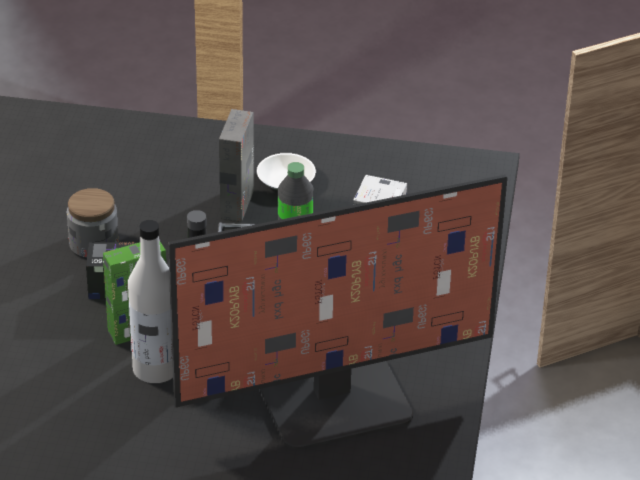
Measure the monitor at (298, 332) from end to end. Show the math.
True size ~ 53.7 cm
Edges: (172, 358), (496, 293)
Size in the image = sqrt((496 - 172)**2 + (358 - 293)**2) = 330 px
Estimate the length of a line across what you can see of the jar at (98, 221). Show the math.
True size ~ 8.3 cm
Edges: (68, 224), (116, 220)
Size in the image = sqrt((116 - 68)**2 + (224 - 220)**2) = 48 px
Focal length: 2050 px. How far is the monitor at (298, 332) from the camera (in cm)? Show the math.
Depth = focal length * true size / size in the image = 2050 * 53.7 / 330 = 333.6 cm
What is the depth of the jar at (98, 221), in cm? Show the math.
Depth = focal length * true size / size in the image = 2050 * 8.3 / 48 = 354.5 cm
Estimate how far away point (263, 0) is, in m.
5.858
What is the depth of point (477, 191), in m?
3.136
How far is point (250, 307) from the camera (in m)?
3.131
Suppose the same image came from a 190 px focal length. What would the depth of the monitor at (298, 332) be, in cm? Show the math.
Depth = focal length * true size / size in the image = 190 * 53.7 / 330 = 30.9 cm
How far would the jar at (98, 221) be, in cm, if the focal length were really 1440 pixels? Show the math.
Depth = focal length * true size / size in the image = 1440 * 8.3 / 48 = 249.0 cm
